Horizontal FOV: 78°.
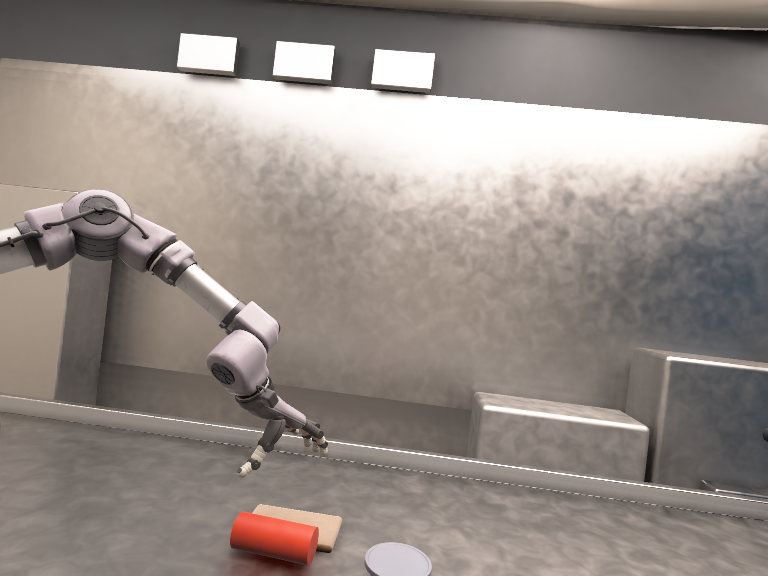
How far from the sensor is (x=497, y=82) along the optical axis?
6.503 ft

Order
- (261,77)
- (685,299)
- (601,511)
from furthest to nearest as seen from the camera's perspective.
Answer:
(261,77) > (685,299) > (601,511)

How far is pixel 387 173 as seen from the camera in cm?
201.1

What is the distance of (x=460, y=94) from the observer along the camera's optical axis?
1992 mm

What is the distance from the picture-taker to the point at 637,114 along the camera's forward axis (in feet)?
6.373

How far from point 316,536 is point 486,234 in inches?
56.48

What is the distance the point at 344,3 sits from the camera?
2.016 metres

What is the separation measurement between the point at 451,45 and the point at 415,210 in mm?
713

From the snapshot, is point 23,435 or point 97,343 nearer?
point 23,435

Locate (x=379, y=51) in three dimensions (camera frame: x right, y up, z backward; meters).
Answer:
(-0.019, 0.980, -1.957)

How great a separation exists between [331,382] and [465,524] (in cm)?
108.2

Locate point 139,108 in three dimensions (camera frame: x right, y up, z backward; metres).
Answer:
(-1.081, 0.794, -2.088)

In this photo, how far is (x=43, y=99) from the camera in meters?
2.119

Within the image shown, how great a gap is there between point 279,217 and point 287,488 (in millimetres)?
1241

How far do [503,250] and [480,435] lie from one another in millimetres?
763

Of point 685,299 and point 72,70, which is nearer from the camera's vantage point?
point 685,299

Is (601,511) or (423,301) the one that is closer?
(601,511)

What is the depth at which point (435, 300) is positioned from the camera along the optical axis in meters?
1.994

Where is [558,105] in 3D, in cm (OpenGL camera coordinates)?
(72.6, 75.9, -196.5)

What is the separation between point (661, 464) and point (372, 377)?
1.095 m

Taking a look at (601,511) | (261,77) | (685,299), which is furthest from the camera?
(261,77)

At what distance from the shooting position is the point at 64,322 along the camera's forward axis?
1.817 meters

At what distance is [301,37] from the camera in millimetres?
2040
